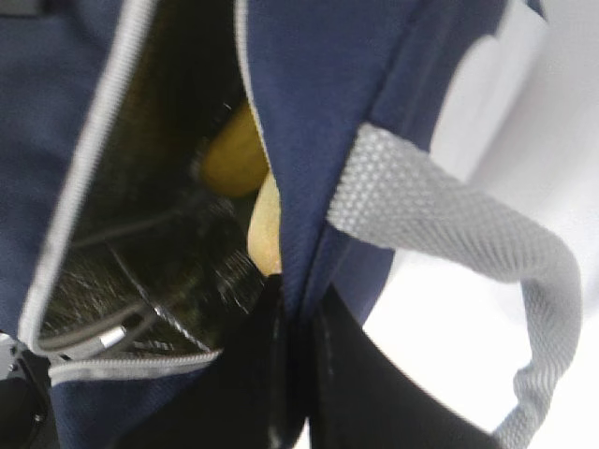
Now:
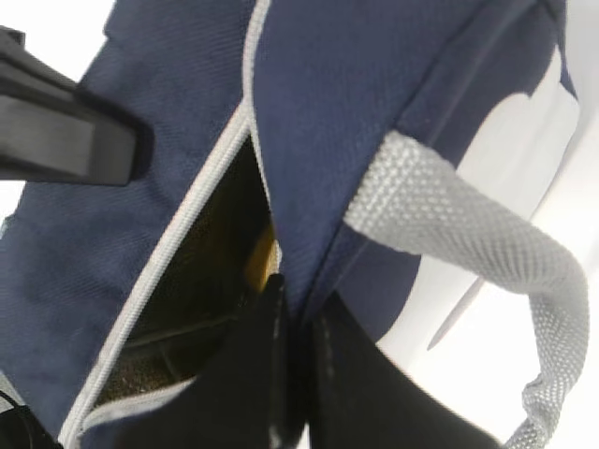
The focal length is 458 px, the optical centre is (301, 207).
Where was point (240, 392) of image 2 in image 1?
on the gripper
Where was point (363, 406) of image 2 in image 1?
on the gripper
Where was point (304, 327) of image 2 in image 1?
on the gripper
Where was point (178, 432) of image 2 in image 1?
on the gripper
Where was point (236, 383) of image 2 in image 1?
on the gripper
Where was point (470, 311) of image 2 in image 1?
out of view
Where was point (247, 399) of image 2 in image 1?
on the gripper
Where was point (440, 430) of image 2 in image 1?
on the gripper
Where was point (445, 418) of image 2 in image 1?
on the gripper
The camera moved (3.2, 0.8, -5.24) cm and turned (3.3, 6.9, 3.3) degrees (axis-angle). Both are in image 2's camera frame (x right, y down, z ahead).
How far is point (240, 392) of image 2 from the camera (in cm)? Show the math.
Same point in image 1: it moves with the camera, so can't triangulate
Estimated depth ≈ 6.9 cm
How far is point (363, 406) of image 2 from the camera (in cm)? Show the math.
Same point in image 1: it moves with the camera, so can't triangulate
Estimated depth ≈ 6.5 cm
